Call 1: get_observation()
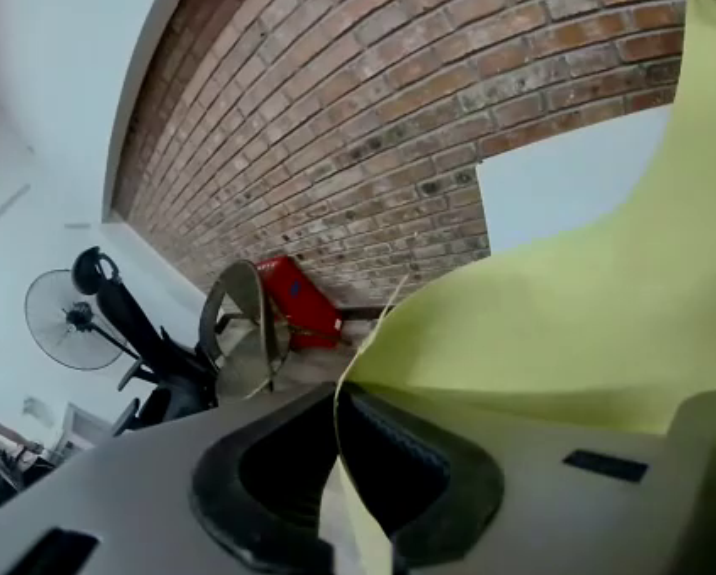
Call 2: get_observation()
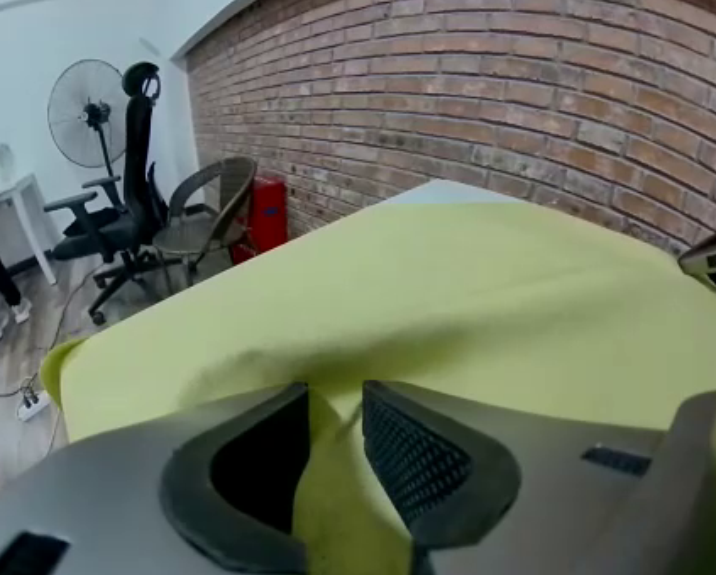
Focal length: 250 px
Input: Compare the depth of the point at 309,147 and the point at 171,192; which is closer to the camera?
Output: The point at 309,147.
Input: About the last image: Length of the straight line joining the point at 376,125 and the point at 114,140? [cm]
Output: 203.4 cm.
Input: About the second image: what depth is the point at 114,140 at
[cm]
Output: 125.5 cm.
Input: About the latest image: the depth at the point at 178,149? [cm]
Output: 182.0 cm.
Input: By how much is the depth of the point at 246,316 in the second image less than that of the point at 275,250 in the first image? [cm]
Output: 103.0 cm.
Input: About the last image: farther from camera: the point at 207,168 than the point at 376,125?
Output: Yes.
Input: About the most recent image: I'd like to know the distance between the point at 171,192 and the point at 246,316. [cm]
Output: 262.8 cm.
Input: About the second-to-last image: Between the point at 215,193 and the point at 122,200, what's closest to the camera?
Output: The point at 215,193.
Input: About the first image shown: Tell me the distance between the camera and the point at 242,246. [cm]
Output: 126.1 cm.
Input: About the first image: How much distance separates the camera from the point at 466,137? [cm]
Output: 53.9 cm.
